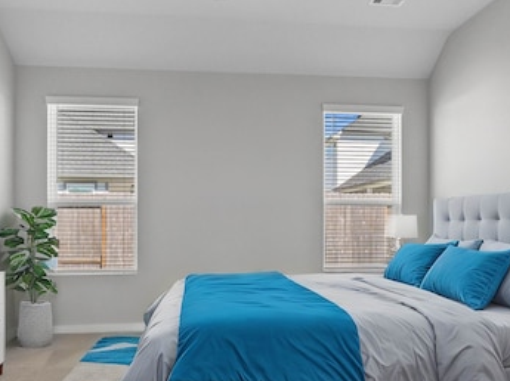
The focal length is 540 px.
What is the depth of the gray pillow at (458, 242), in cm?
375.0
